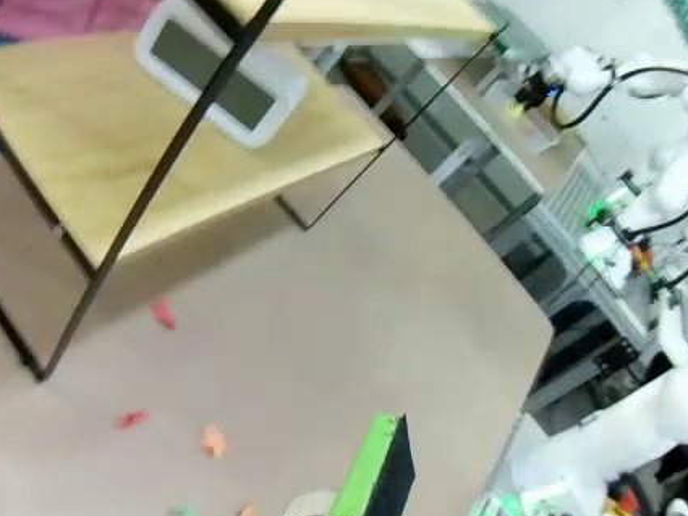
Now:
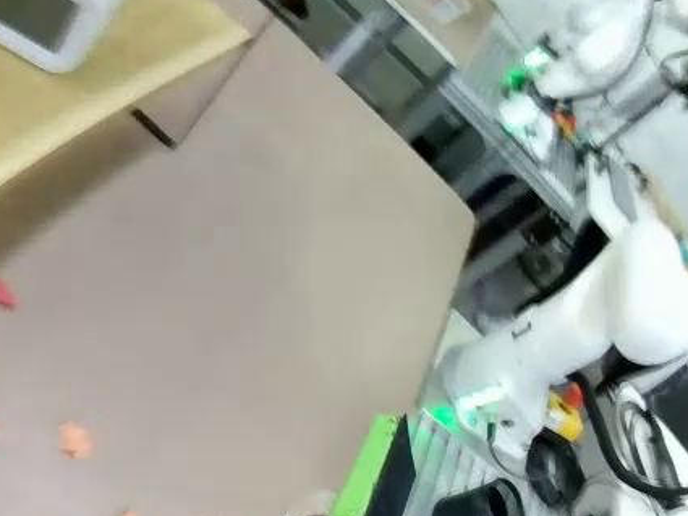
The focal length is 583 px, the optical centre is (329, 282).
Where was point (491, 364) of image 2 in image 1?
[556, 460]
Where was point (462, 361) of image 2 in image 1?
[529, 456]
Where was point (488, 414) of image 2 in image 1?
[549, 507]
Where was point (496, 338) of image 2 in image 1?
[562, 437]
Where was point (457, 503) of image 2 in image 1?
out of view
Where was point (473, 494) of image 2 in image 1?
out of view
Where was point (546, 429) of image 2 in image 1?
out of view
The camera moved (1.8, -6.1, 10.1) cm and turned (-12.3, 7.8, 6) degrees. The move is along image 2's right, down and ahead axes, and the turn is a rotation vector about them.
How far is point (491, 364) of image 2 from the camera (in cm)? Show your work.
In image 1: (556, 460)
Lens distortion: too large to triangulate
Estimated depth ≈ 75.8 cm
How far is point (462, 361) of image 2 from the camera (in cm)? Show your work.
In image 1: (529, 456)
Lens distortion: too large to triangulate
Estimated depth ≈ 77.7 cm
